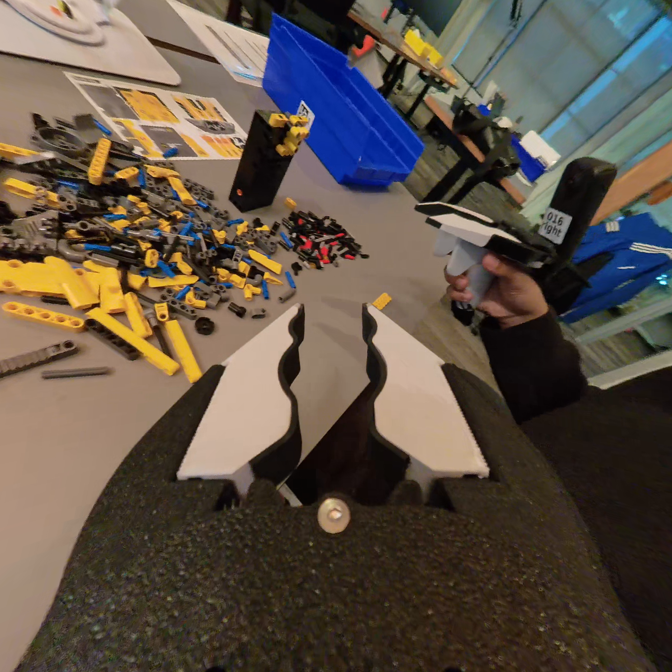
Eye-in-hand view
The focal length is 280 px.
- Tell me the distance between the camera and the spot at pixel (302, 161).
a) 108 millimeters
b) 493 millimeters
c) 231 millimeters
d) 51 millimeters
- b) 493 millimeters
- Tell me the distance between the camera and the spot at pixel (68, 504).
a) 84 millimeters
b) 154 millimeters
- b) 154 millimeters
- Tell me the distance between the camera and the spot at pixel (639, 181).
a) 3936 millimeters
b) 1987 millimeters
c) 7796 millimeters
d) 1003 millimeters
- b) 1987 millimeters
